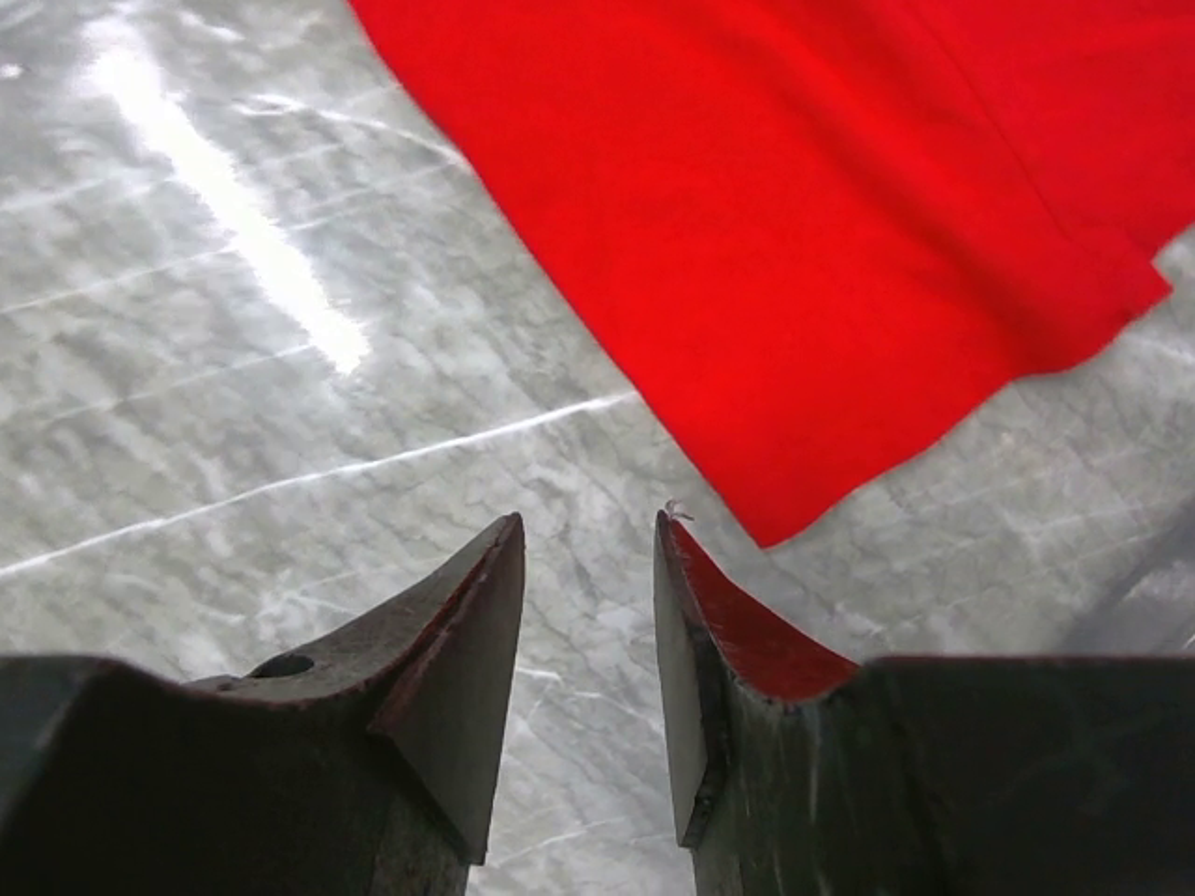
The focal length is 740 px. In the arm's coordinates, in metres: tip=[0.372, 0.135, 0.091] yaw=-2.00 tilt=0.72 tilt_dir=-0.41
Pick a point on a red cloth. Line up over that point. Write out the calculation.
Red cloth: at (828, 219)
Where the gripper would land: (604, 462)
Offset right in the picture ≈ 0.065 m
Offset up in the picture ≈ 0.072 m
Picture right, in the arm's axes = (cos(yaw), sin(yaw)) = (cos(-2.00), sin(-2.00)) = (-0.416, -0.909)
Picture up, in the arm's axes = (-sin(yaw), cos(yaw)) = (0.909, -0.416)
Move = offset right * picture right + offset up * picture up = 0.065 * (-0.416, -0.909) + 0.072 * (0.909, -0.416) = (0.038, -0.089) m
New position = tip + move = (0.372, 0.135) + (0.038, -0.089) = (0.410, 0.046) m
Length of the move = sqrt(0.038^2 + (-0.089)^2) = 0.097 m
Lined up before the move (within 0.02 m)? 0.097 >= 0.02, so no
